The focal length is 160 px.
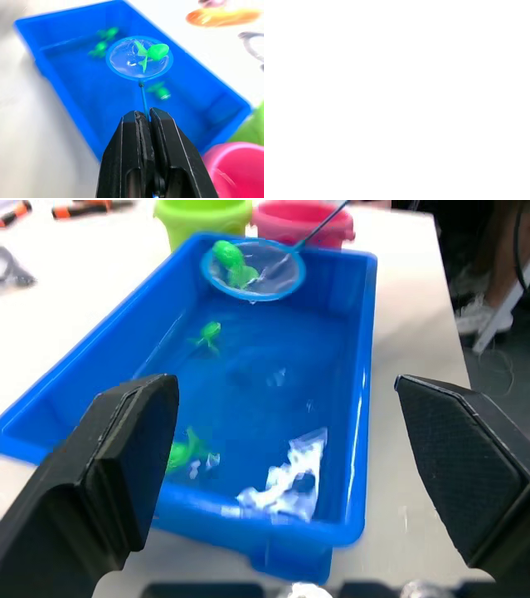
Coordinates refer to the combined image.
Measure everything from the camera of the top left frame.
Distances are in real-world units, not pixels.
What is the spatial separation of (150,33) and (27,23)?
0.198 metres

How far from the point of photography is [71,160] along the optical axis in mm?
208

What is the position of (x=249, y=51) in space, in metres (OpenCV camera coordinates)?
(0.302, -0.122, 0.412)

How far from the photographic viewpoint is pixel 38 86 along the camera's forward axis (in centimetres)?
26.3

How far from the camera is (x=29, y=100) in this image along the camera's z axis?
0.814 ft

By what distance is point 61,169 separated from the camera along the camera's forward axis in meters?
0.202

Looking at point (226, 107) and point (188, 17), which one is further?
point (188, 17)

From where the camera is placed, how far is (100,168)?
0.060 meters

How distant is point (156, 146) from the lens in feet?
0.227

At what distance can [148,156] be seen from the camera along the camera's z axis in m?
0.061

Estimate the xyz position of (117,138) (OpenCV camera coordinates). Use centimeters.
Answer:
(-0.6, 1.6, 6.7)

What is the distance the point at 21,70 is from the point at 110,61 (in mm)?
192

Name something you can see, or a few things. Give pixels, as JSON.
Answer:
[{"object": "net", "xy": [139, 58]}]

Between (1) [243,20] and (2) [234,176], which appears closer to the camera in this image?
(2) [234,176]

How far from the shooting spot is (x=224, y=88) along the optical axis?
21.5 cm

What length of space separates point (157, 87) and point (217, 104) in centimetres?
9.1

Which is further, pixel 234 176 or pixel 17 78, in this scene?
pixel 17 78

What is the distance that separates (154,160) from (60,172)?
18.2 cm
